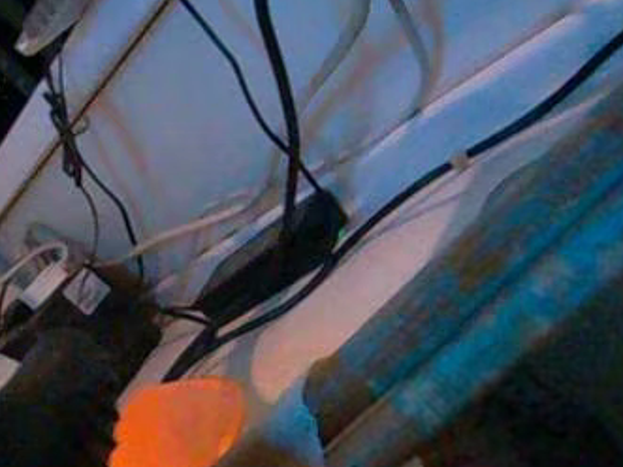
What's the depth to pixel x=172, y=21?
49.7 centimeters
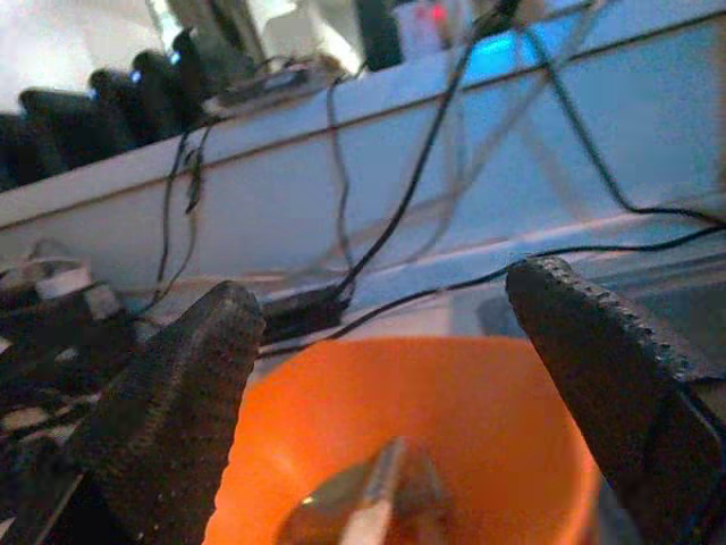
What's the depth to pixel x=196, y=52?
51.1 centimeters
